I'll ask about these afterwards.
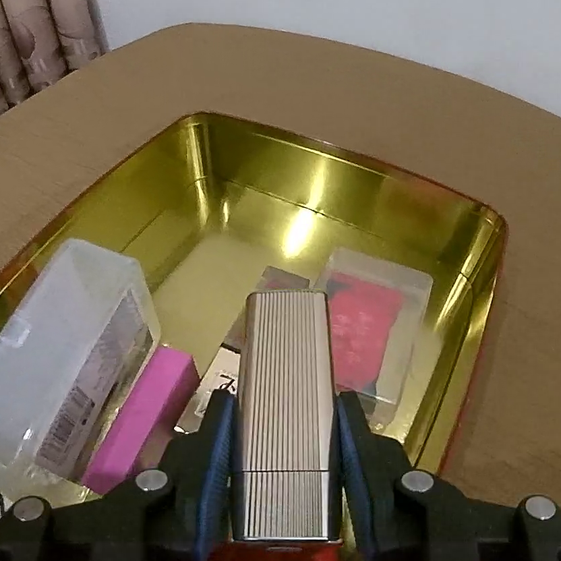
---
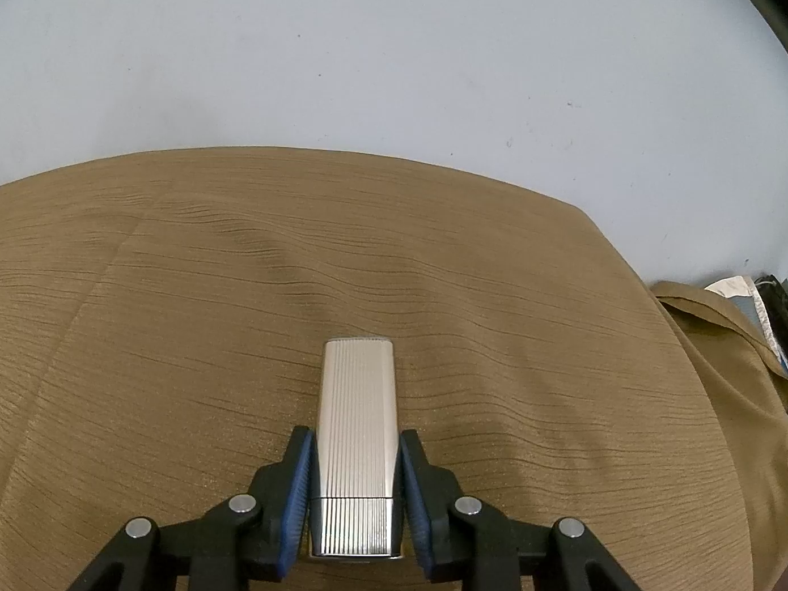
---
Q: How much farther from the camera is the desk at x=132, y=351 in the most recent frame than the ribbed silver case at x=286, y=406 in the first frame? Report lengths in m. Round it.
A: 0.05
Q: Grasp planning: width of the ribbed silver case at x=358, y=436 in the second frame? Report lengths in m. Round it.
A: 0.03
